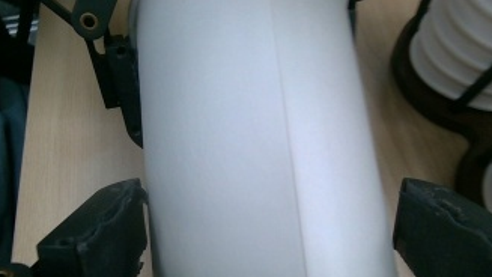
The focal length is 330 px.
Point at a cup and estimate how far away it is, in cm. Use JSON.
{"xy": [264, 185], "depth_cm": 7.4}
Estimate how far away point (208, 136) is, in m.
0.09
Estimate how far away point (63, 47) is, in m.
0.26
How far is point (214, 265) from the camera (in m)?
0.09
